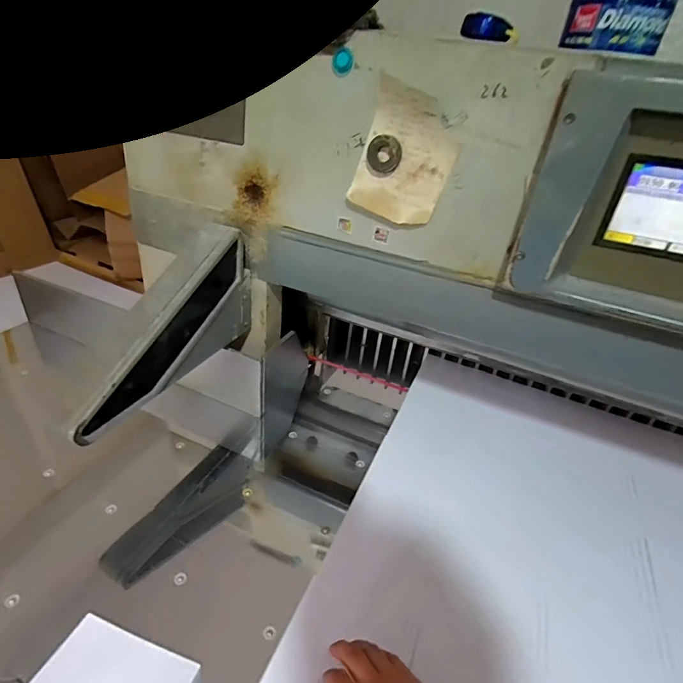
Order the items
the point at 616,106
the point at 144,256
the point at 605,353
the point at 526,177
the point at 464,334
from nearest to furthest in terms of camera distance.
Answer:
1. the point at 616,106
2. the point at 526,177
3. the point at 605,353
4. the point at 464,334
5. the point at 144,256

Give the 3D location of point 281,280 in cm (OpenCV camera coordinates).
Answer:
(-11.0, -11.2, 75.8)

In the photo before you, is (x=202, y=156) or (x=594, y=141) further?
(x=202, y=156)

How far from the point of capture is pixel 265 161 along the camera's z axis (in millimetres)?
650

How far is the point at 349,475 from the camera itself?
1.10m

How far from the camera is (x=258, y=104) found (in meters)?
0.61

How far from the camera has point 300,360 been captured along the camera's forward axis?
980 mm

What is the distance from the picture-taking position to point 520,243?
1.747 ft

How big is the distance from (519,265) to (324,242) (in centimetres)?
30.3

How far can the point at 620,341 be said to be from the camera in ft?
1.90

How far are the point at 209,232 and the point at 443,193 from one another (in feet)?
1.23

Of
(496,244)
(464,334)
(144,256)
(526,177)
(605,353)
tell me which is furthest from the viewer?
(144,256)

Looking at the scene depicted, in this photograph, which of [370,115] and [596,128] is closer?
[596,128]

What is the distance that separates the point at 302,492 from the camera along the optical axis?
1.04 meters

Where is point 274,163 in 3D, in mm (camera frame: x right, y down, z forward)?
(-105, -279, 646)

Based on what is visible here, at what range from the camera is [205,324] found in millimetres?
692

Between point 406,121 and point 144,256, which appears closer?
point 406,121

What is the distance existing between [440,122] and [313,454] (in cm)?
84.3

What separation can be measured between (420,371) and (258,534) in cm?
70.8

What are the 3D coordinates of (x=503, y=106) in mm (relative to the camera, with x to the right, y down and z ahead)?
(198, -289, 507)

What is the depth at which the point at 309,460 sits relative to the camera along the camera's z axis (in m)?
1.11

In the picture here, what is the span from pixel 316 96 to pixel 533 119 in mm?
289

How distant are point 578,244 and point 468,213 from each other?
0.476 ft
